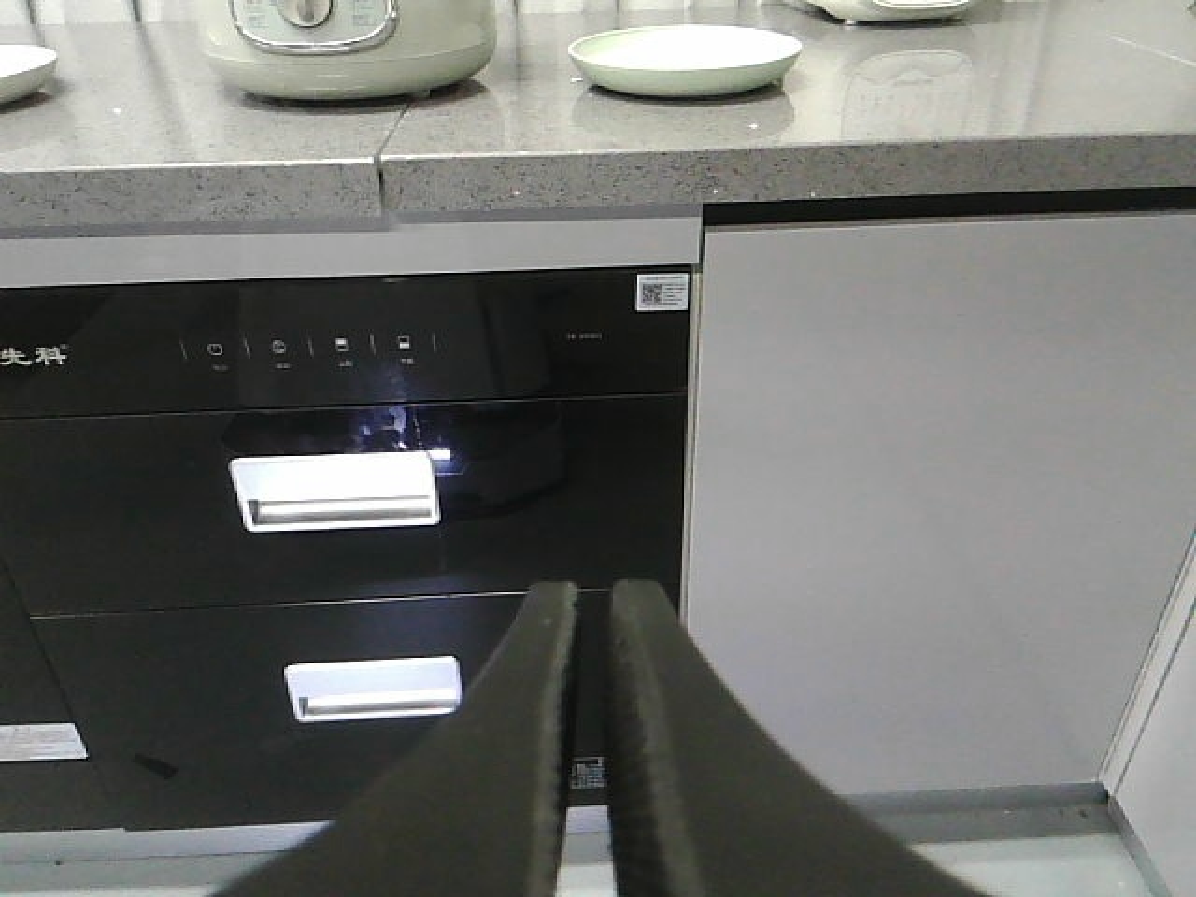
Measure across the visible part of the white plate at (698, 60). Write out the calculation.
Actual size: about 17.5 cm
Opposite edges: (574, 60), (793, 60)
Apparent size = 793 - 574 = 219 px
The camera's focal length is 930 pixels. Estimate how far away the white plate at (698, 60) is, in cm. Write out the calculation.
Depth = focal length * actual size / apparent size = 930 * 17.5 / 219 = 74.3 cm
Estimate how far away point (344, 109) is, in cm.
74.0
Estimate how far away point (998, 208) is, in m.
0.68
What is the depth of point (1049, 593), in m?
0.87
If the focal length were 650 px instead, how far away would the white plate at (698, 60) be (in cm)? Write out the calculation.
Depth = focal length * actual size / apparent size = 650 * 17.5 / 219 = 51.9 cm
